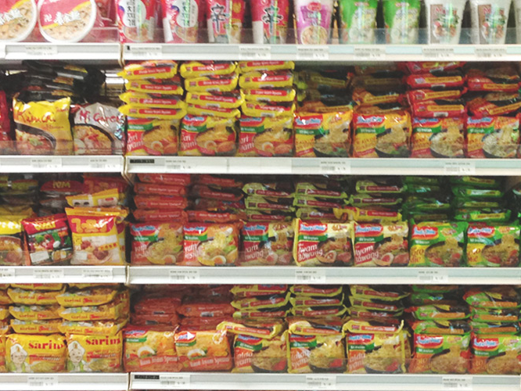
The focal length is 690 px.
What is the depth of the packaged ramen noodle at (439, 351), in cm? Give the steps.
Edges: (412, 353), (470, 354)
Actual span ≈ 18.5 cm
Apparent span = √((470 - 412)² + (354 - 353)²) = 58 px
Depth = focal length · actual span / apparent span = 690 · 18.5 / 58 = 220.1 cm
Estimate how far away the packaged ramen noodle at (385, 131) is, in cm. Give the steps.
Edges: (353, 133), (411, 133)
Actual span ≈ 17.5 cm
Apparent span = 411 - 353 = 58 px
Depth = focal length · actual span / apparent span = 690 · 17.5 / 58 = 208.2 cm
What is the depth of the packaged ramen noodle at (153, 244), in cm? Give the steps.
Edges: (131, 243), (182, 243)
Actual span ≈ 16.2 cm
Apparent span = 182 - 131 = 51 px
Depth = focal length · actual span / apparent span = 690 · 16.2 / 51 = 219.2 cm
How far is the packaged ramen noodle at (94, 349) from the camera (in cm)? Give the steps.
Edges: (66, 351), (123, 351)
Actual span ≈ 17.9 cm
Apparent span = 123 - 66 = 57 px
Depth = focal length · actual span / apparent span = 690 · 17.9 / 57 = 216.7 cm
